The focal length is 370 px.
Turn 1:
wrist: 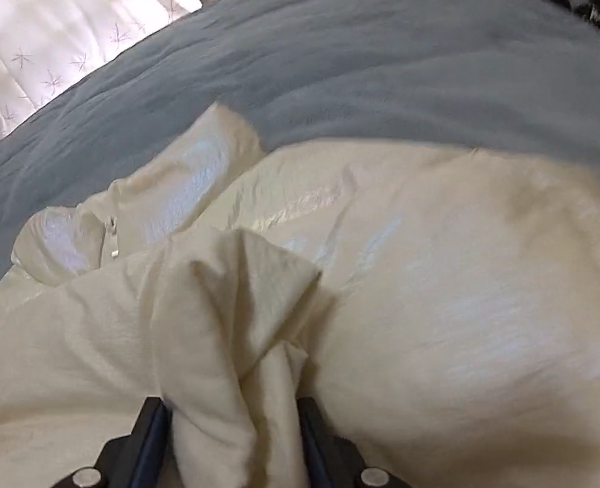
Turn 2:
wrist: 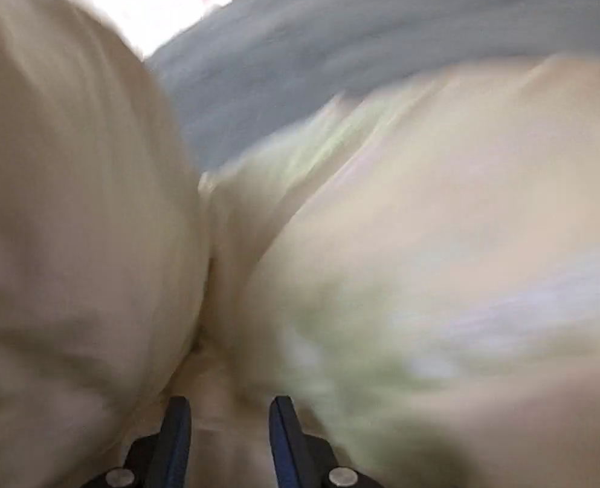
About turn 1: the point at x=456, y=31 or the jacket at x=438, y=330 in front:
The jacket at x=438, y=330
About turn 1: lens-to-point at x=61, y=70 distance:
0.940 m
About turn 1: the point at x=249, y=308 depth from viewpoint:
0.114 m
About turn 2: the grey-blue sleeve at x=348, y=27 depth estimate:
0.425 m
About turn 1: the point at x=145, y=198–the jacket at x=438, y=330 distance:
0.221 m
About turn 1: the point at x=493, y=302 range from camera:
0.111 m
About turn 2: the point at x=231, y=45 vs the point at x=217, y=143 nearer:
The point at x=217, y=143
